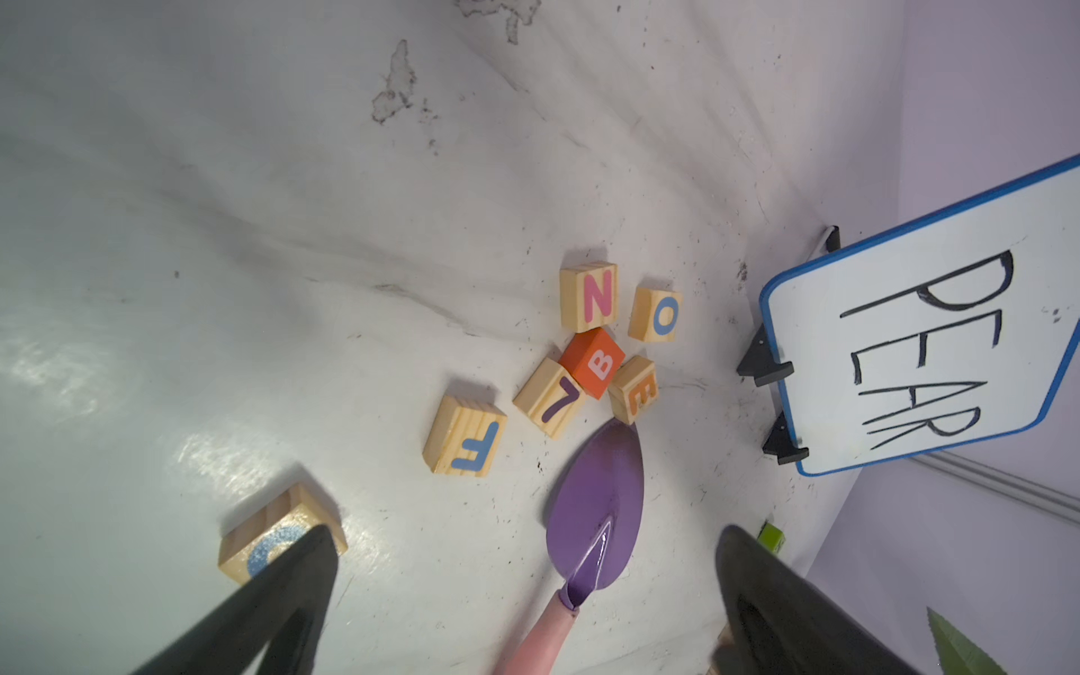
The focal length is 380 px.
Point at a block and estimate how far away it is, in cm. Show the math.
Position in the image: (549, 399)
Opposite edges: (533, 422), (569, 375)
Size in the image = sqrt((569 - 533)^2 + (422 - 375)^2) = 59 px
Physical size ≈ 2.9 cm
Depth = focal length * physical size / size in the image = 380 * 2.9 / 59 = 18.7 cm
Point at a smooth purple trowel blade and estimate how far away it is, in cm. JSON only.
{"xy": [602, 490], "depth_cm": 23.1}
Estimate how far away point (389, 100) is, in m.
0.135
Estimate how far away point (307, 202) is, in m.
0.128
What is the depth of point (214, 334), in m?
0.122
